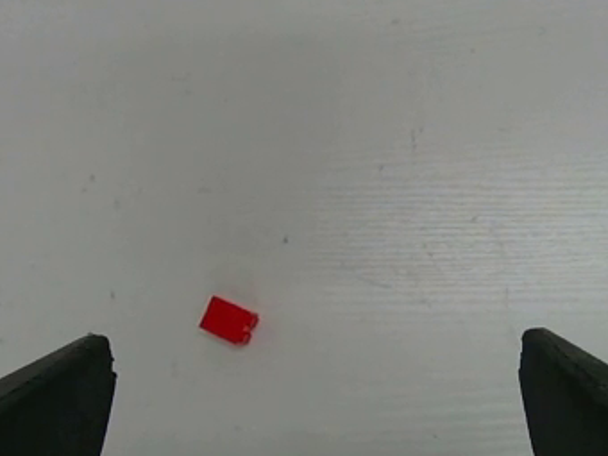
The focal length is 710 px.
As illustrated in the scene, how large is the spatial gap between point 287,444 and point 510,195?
0.496 ft

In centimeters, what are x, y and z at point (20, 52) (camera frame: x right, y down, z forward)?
(-14.4, -8.9, 37.1)

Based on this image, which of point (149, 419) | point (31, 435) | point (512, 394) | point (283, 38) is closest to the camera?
point (31, 435)

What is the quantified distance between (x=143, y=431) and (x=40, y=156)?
145mm

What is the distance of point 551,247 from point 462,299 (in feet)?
0.152

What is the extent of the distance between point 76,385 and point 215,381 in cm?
20.1

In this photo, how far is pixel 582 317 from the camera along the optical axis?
0.304 meters

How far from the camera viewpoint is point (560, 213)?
31.3 cm

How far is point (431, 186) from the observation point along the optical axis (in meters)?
0.325

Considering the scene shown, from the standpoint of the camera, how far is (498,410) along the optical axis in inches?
11.93

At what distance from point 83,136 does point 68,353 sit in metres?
0.246

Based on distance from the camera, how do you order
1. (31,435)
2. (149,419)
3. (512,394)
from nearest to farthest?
1. (31,435)
2. (512,394)
3. (149,419)

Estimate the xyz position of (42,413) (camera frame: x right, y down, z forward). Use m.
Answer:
(-0.042, 0.030, 0.115)

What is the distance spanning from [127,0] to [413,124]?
0.159 m

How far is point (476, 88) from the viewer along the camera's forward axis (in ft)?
1.080

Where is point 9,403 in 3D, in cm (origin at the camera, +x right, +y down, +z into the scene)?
(-4.3, 2.6, 10.5)

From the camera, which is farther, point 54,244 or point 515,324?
point 54,244

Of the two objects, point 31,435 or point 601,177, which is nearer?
point 31,435

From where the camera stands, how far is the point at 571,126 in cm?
31.9

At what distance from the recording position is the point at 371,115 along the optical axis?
33.5cm

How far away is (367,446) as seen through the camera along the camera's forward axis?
1.016 ft

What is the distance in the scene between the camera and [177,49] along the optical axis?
357 mm

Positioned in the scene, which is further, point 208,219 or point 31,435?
point 208,219
